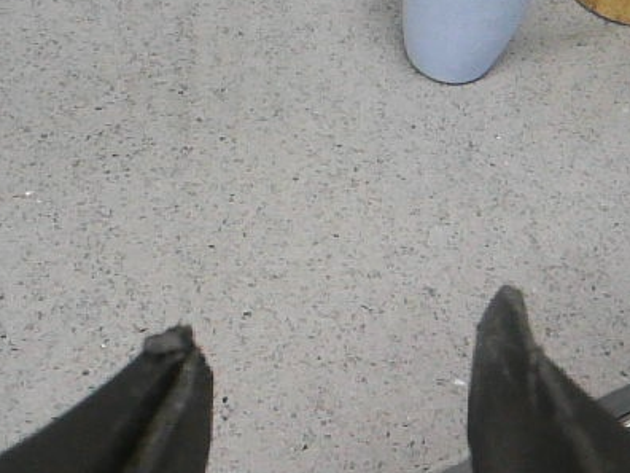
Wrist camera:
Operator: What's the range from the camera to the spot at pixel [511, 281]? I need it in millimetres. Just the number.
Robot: 382
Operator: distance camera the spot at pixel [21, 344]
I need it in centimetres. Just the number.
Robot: 35.0
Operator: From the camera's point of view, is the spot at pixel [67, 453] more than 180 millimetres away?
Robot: No.
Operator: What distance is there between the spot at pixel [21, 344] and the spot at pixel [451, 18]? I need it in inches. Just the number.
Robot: 10.3
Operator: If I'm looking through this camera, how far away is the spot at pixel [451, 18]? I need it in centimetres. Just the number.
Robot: 40.3
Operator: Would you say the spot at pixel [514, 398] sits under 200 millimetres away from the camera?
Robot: Yes.
